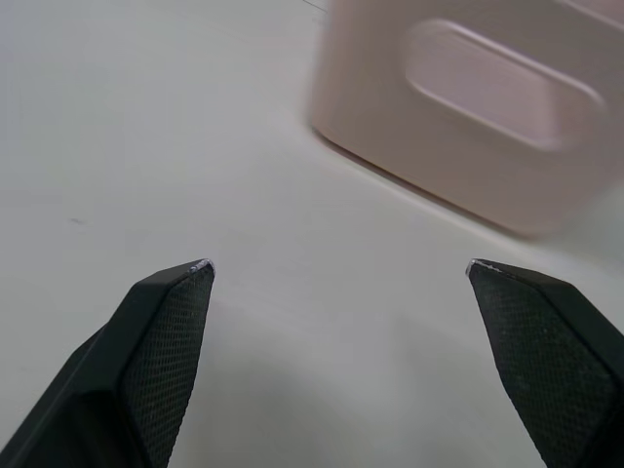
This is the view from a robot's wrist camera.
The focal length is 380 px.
Q1. I want the depth gap: how far behind the surface at 175,290 is the surface at 383,45?
A1. 7.1 cm

Q2. Say whether the surface at 599,397 is located less than 10 cm from the camera that shot this.
A2. yes

Q3. Can you tell how far the surface at 156,305 is from the camera?
A3. 6.9 cm

